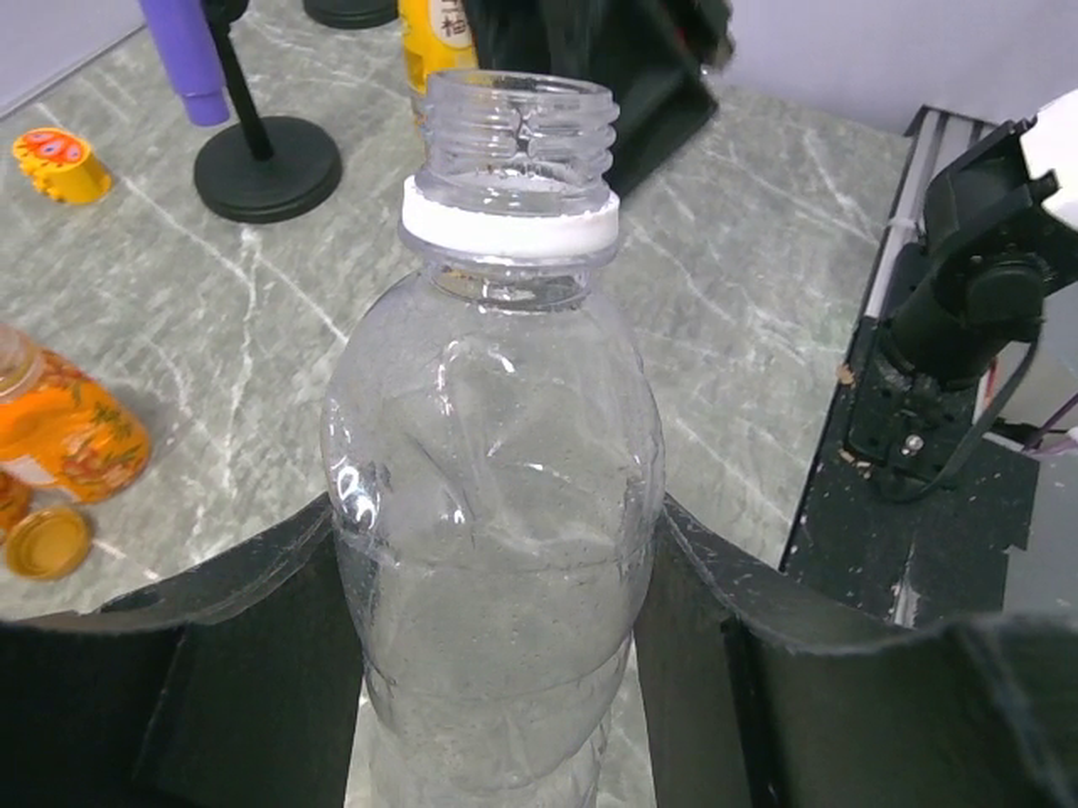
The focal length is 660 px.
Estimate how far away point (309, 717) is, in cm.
9.5
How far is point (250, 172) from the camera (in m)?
0.510
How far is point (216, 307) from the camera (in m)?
0.462
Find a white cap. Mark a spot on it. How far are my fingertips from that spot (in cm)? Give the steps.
Where the fingertips would meet: pixel (510, 486), depth ≈ 14.9 cm
White cap: pixel (450, 228), depth ≈ 8.5 cm
Forward = object depth − fingertip depth = 8.5 − 14.9 = -6.4 cm
Right of the fingertips ≈ -0.5 cm
Down from the fingertips ≈ -4.1 cm
Total distance = √(forward² + right² + down²) = √((-6.4)² + (-0.5)² + (-4.1)²) = 7.6 cm
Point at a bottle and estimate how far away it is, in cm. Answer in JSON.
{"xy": [492, 436], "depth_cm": 9.1}
